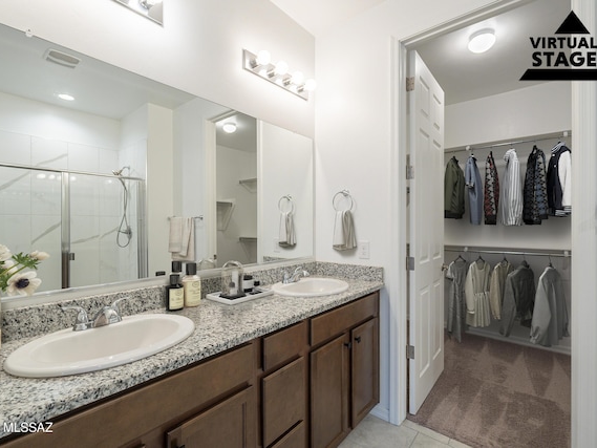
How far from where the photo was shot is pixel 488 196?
3.00 m

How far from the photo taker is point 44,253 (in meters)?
1.00

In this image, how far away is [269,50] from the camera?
1928mm

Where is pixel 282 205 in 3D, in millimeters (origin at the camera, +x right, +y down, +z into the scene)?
(-110, -131, 2095)

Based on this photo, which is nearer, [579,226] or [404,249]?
[579,226]

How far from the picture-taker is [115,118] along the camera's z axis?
4.22 ft

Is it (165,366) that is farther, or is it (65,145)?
(65,145)

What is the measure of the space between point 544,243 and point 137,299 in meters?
3.47

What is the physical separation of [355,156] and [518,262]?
2.31m

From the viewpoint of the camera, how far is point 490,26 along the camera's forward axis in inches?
81.7

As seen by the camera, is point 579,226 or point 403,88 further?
point 403,88

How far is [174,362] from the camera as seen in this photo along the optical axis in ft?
2.71

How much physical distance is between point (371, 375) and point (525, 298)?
6.56ft

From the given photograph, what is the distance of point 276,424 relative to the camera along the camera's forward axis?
1.18 m

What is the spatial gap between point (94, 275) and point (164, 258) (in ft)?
0.96

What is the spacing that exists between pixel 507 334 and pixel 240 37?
342cm

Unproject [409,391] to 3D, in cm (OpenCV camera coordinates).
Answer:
(71, 107, 193)

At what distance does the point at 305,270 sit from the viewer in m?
2.11

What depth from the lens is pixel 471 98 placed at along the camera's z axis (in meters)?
3.18

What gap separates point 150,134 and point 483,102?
10.8ft

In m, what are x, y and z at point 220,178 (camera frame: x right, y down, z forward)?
(-0.45, -0.26, 1.73)

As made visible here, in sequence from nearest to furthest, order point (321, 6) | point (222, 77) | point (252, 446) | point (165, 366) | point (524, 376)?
point (165, 366) < point (252, 446) < point (222, 77) < point (321, 6) < point (524, 376)

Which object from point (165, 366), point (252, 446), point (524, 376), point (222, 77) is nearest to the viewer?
point (165, 366)
